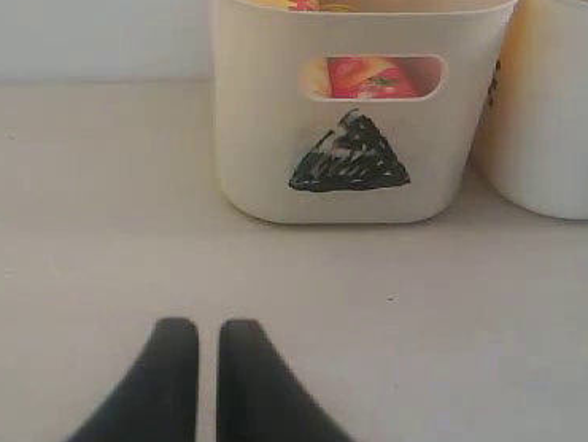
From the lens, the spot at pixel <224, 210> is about 20.5 inches away.
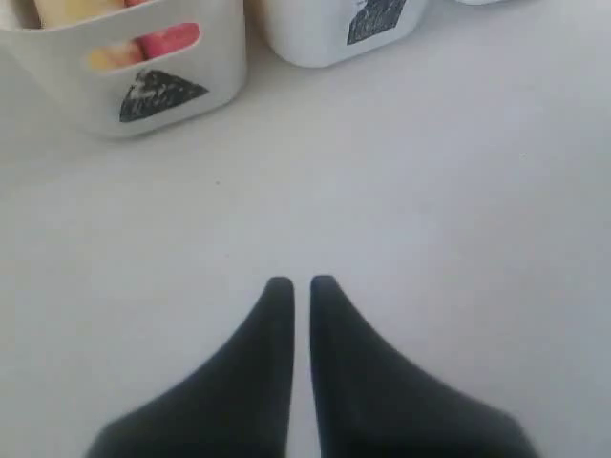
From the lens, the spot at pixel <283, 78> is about 17.9 inches away.
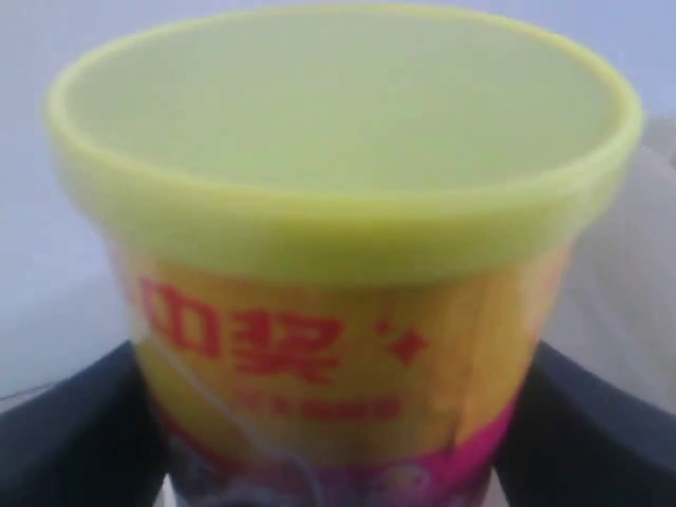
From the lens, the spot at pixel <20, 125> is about 9.9 inches away.
